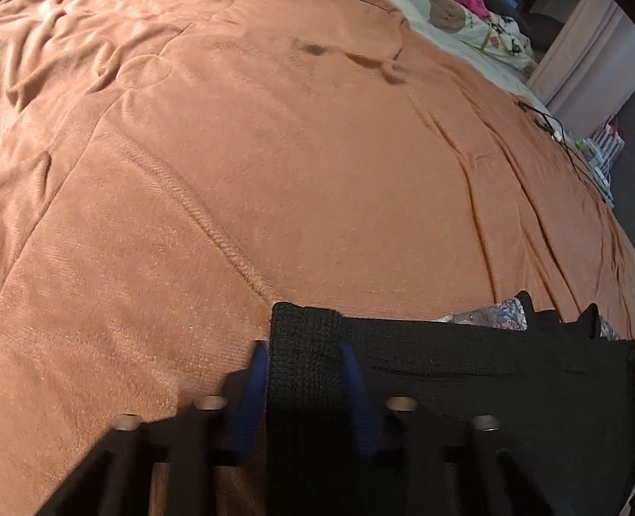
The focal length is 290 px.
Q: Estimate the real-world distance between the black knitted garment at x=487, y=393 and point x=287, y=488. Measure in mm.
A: 124 mm
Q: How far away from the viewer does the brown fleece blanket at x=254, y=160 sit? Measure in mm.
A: 161 mm
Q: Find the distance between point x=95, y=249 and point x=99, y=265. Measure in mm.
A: 10 mm
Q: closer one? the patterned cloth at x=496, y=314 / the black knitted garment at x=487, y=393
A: the black knitted garment
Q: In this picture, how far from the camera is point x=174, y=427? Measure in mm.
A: 62 mm
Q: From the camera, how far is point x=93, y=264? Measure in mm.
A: 102 mm
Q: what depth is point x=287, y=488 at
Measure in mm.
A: 88 mm
